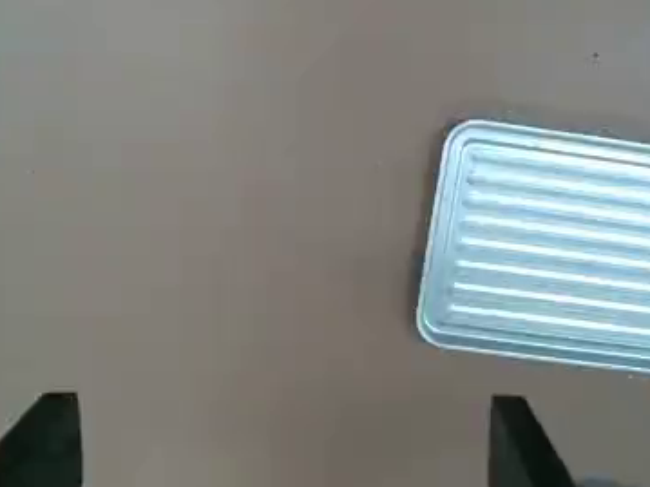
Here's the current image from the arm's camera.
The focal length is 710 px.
Estimate the distance between the camera and the surface at x=632, y=451. Measure in centimeters.
66.0 cm
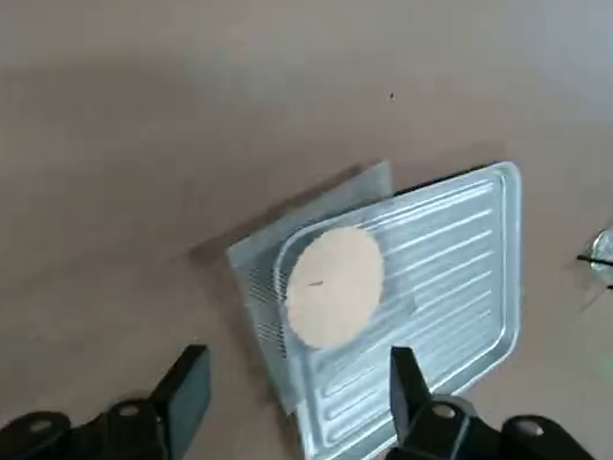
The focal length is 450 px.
Estimate the distance between the camera and the surface at x=512, y=311. Measure in centimeters.
43.4 cm
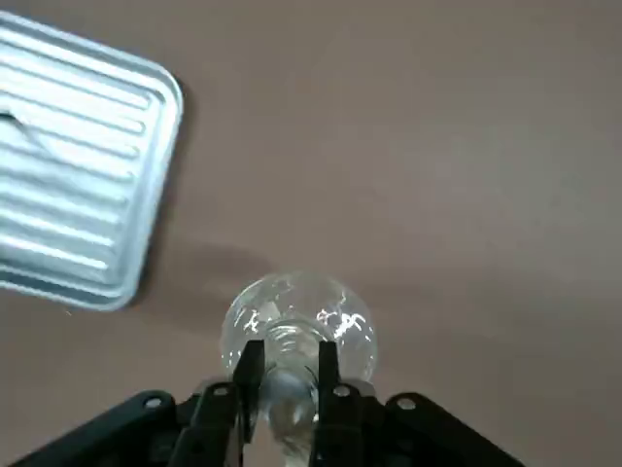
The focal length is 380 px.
Estimate the distance between the camera and the surface at x=344, y=134. Measure in centimeters.
31.1 cm
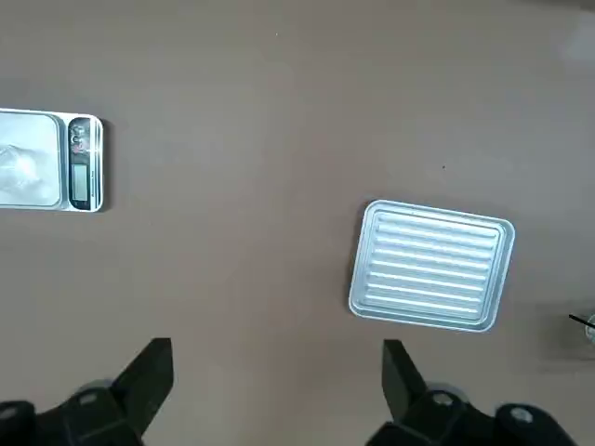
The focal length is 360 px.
Estimate the distance between the camera and the surface at x=98, y=102. Measure in centimeters.
55.6 cm
